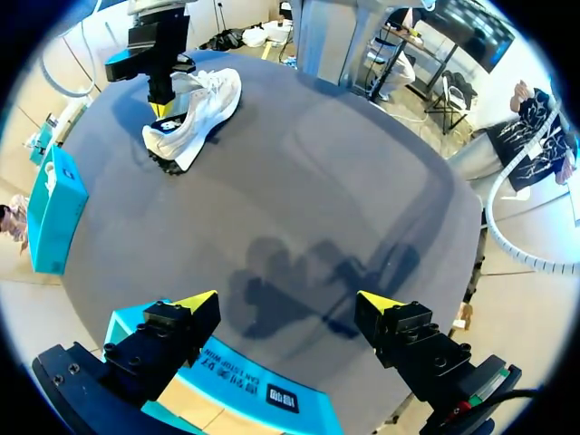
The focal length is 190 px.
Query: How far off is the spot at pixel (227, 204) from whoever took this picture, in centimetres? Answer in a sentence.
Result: Relative to the camera, the spot at pixel (227, 204) sits at a depth of 33.0 centimetres.
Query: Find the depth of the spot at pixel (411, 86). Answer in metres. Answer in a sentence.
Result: The spot at pixel (411, 86) has a depth from the camera of 1.456 metres.
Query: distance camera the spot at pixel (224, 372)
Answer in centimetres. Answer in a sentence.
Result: The spot at pixel (224, 372) appears at a camera distance of 20.0 centimetres.
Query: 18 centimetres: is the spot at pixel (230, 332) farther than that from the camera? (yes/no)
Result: yes
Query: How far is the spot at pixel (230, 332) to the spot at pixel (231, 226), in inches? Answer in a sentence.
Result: The actual distance between the spot at pixel (230, 332) and the spot at pixel (231, 226) is close to 7.4 inches.
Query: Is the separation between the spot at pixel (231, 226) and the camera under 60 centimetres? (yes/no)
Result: yes
